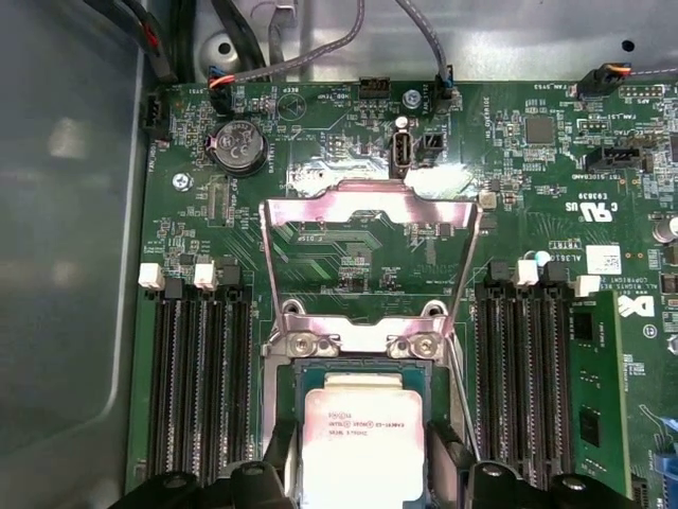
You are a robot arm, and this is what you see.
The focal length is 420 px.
Input: If the round coin battery @ <237, 144> and the cpu were packed in a box in reverse order from how the photo shows them, which side would the cpu be on, left or right?
Output: Left
Input: If you stood behind the camera looking the way it points, which hand would be on the side of the round coin battery @ <237, 144>: left or right?
Output: Left
